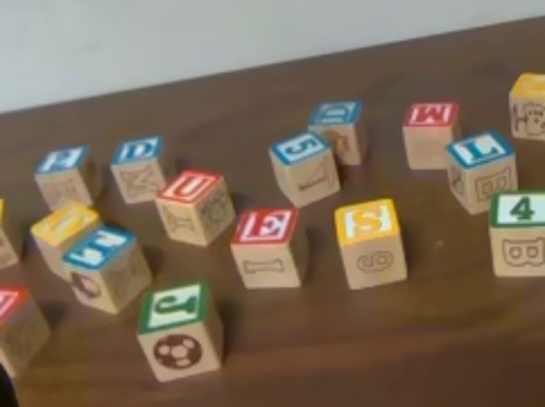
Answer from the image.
The red-faced cube at pixel (272, 247) and the green-faced cube at pixel (182, 331): distance (cm)?
=> 6.1
I'm wondering whether the red-faced cube at pixel (272, 247) is less wide than 7 cm.
=> Yes
Estimate depth: the red-faced cube at pixel (272, 247). Report lengths in cm.
=> 36.3
